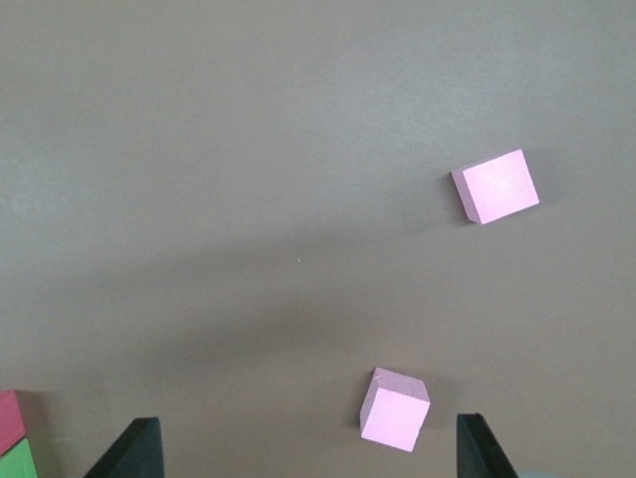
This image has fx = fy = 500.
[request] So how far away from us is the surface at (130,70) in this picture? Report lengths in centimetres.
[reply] 56.9
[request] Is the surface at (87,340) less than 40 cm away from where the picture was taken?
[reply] nope
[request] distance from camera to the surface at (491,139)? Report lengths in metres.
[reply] 0.549
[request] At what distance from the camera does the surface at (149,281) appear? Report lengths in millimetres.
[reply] 599
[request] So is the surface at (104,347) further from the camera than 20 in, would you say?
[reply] yep
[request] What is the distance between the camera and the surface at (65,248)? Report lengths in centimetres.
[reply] 60.1
